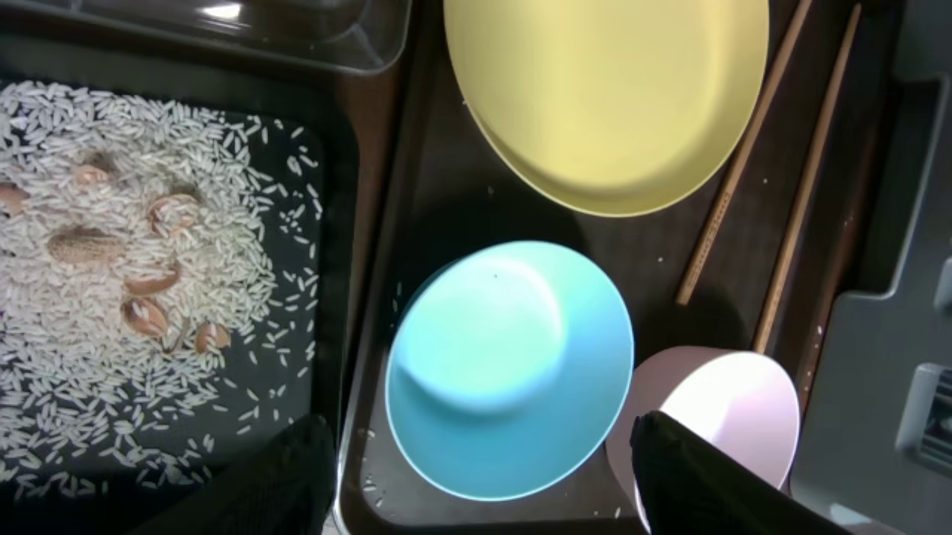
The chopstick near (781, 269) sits 30.2 cm from the gripper's fingertips.
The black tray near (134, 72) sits 18.9 cm from the gripper's fingertips.
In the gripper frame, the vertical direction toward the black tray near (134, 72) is up.
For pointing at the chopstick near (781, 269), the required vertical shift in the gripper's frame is down.
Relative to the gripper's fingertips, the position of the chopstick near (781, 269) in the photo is higher.
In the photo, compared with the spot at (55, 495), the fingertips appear higher.
